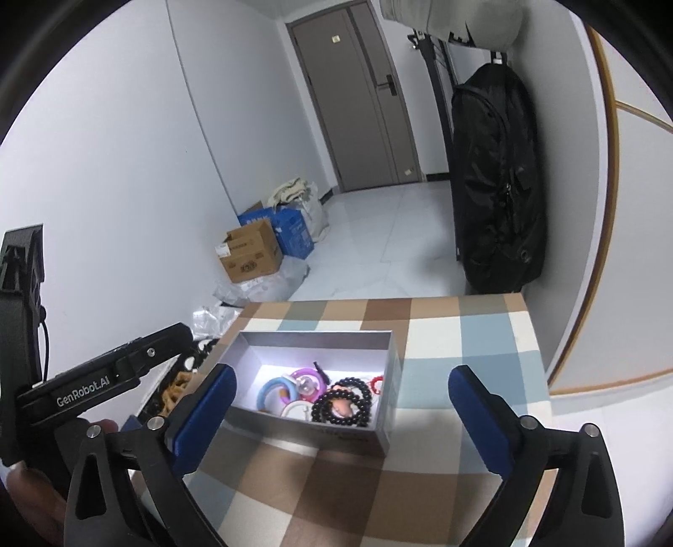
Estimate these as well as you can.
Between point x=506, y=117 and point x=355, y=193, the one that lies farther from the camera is point x=355, y=193.
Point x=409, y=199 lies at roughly 192 centimeters from the camera.
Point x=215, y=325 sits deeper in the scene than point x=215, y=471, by 85 centimeters.
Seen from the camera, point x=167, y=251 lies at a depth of 94 centimeters.
